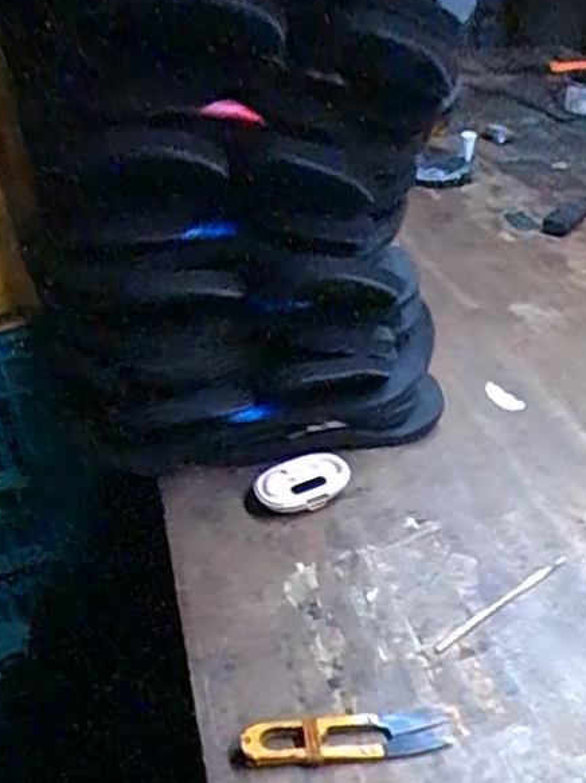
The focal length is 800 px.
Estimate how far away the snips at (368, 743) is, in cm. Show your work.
Edge pixels: (237, 746), (451, 730)
Real size ≈ 10.8 cm
Size in pixels = √((451 − 237)² + (746 − 730)²) = 215 px
Distance = focal length × real size ÷ size in pixels = 800 × 10.8 ÷ 215 = 40.2 cm
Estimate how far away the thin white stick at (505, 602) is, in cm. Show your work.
Edge pixels: (433, 652), (564, 557)
Real size ≈ 9.6 cm
Size in pixels = √((564 − 433)² + (652 − 557)²) = 162 px
Distance = focal length × real size ÷ size in pixels = 800 × 9.6 ÷ 162 = 47.4 cm
